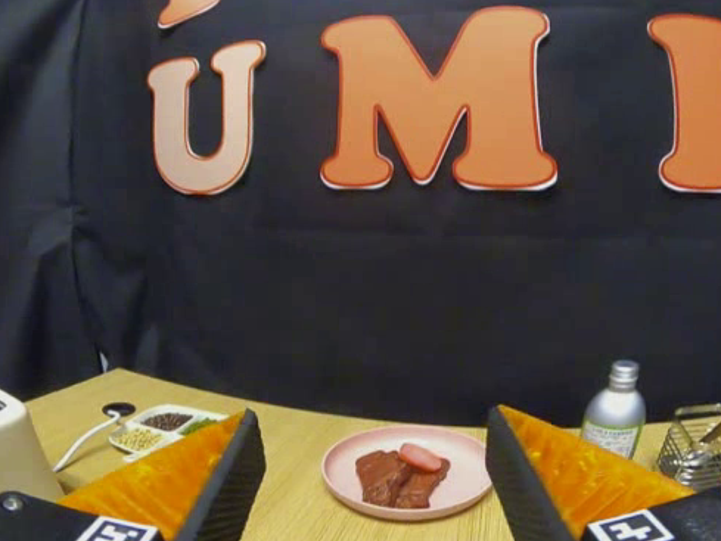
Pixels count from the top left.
range to the spot at (426,447) = 22.3 inches
camera-to-spot at (67,193) distance = 41.8 inches
camera range to the spot at (684,221) = 22.1 inches
